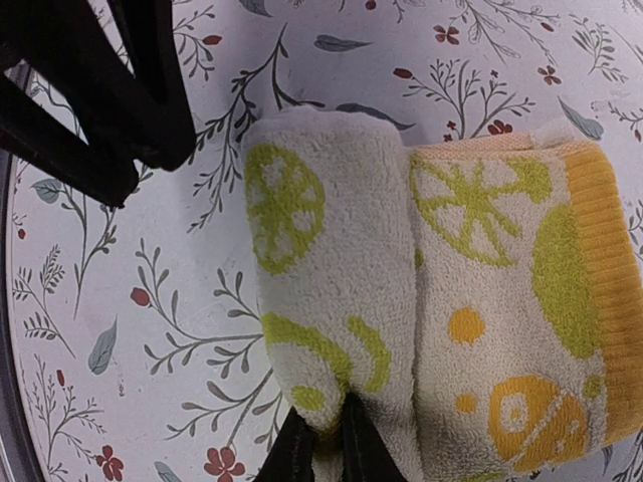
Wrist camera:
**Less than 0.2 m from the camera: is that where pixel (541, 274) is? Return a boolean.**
True

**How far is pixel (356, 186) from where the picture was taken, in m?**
0.090 m

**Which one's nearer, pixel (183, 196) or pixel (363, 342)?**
Pixel (363, 342)

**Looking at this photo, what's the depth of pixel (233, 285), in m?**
0.125 m

